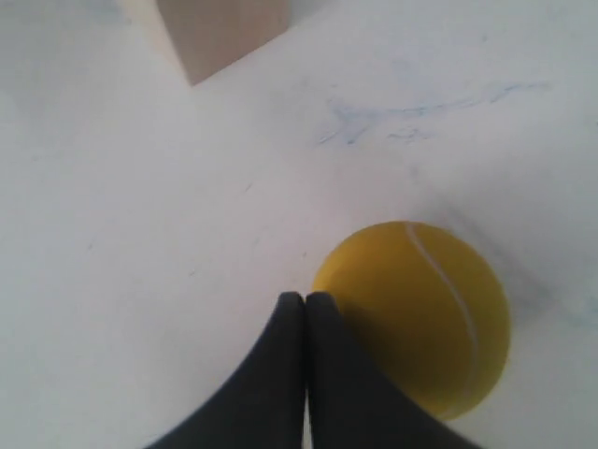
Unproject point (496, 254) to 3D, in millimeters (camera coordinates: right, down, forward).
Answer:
(77, 20, 180)

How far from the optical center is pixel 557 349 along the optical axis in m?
0.165

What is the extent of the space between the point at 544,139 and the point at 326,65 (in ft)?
0.340

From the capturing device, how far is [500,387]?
0.524ft

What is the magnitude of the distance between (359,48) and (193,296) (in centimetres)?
14.2

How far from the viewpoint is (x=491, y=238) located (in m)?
0.184

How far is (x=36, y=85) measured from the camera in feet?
0.720

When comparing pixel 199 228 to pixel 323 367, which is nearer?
pixel 323 367

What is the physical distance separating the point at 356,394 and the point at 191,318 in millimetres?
111

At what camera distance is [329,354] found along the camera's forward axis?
0.085 metres

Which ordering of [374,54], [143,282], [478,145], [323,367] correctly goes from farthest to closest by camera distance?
[374,54] → [478,145] → [143,282] → [323,367]

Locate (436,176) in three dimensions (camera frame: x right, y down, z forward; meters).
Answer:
(0.059, -0.012, 0.196)

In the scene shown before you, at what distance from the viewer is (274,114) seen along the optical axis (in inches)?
8.31

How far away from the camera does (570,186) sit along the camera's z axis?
193 millimetres

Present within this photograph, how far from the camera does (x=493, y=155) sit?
200mm

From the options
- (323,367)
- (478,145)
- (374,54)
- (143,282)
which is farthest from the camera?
(374,54)

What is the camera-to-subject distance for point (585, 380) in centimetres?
16.0

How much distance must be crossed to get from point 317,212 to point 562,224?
9.8 centimetres

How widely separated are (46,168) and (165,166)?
5.1 cm

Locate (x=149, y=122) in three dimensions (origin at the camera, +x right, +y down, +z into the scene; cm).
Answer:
(-6.7, -3.7, 21.0)

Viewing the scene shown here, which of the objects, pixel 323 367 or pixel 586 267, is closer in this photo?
pixel 323 367

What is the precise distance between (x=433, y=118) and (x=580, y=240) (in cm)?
7.8
